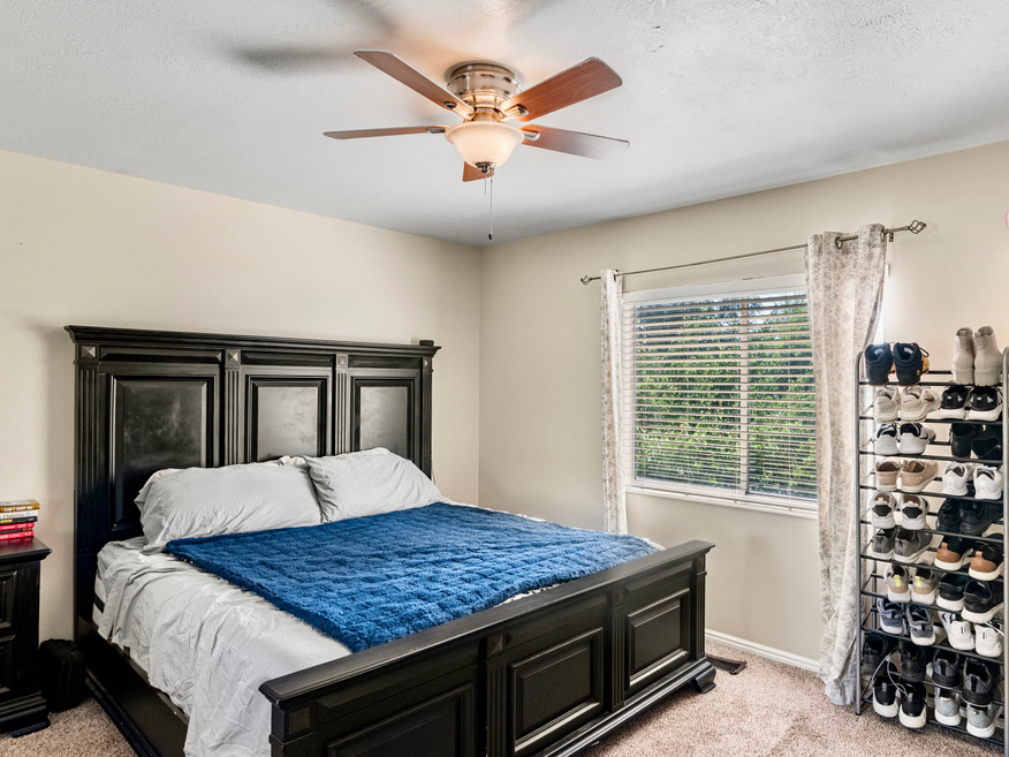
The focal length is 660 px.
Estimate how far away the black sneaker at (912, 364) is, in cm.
273.4
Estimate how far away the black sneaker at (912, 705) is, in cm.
273.8
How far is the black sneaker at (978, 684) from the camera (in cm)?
260.5
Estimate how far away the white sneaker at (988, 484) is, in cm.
260.9
